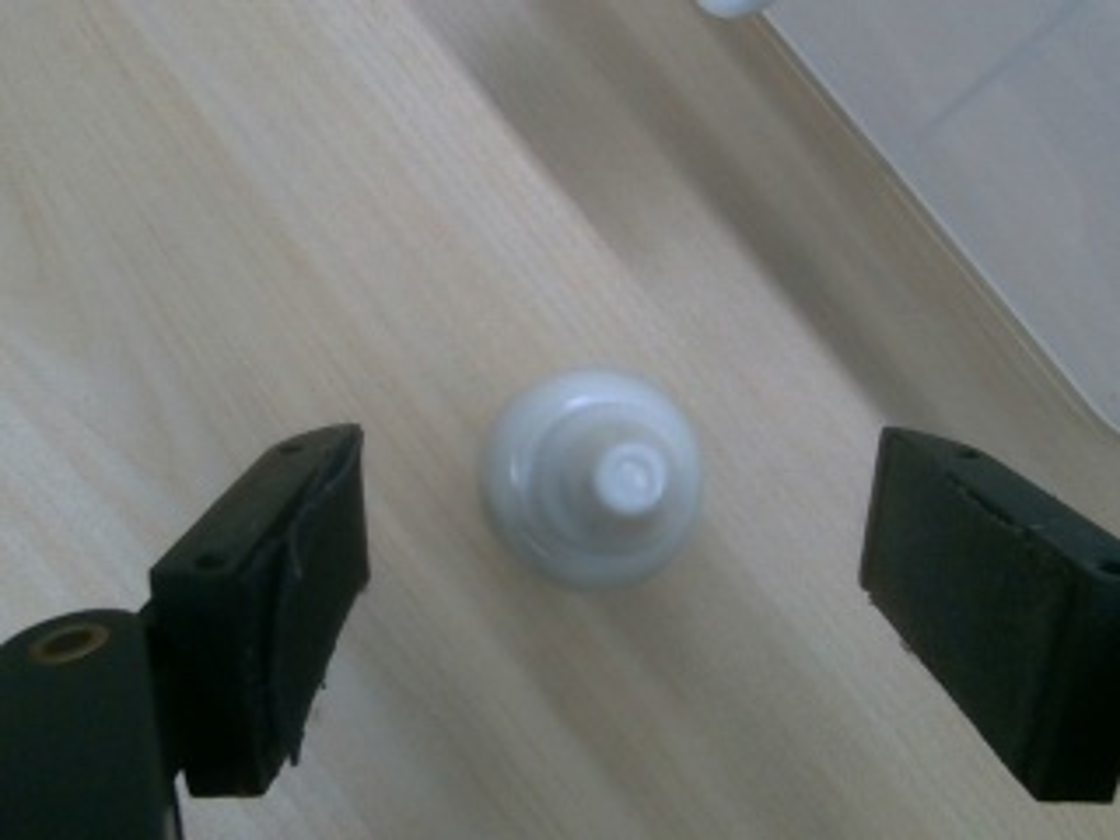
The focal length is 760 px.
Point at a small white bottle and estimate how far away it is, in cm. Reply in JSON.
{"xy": [589, 477], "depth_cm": 14.8}
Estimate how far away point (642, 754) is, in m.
0.146
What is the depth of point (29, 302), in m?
0.149
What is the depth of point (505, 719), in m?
0.146
